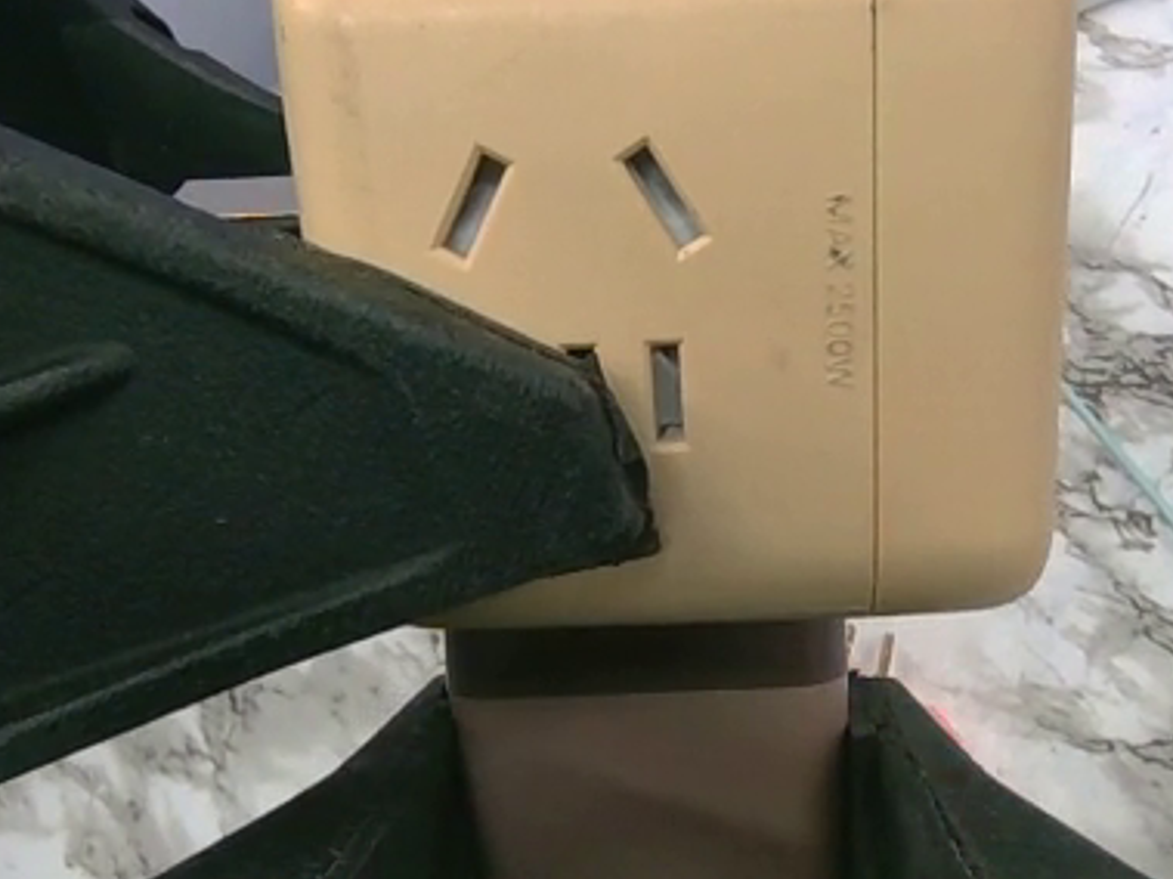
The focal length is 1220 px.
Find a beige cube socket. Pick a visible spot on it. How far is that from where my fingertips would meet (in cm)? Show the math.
Where the fingertips would meet: pixel (686, 710), depth ≈ 14.9 cm
Beige cube socket: pixel (713, 131), depth ≈ 8.8 cm
Ahead = object depth - fingertip depth = 8.8 - 14.9 = -6.1 cm
Right of the fingertips ≈ 0.4 cm
Down from the fingertips ≈ -5.0 cm
Straight-line distance = √(ahead² + right² + down²) = √((-6.1)² + 0.4² + (-5.0)²) = 7.9 cm
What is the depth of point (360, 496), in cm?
8.4
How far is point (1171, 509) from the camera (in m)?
0.33
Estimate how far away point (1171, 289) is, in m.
0.36
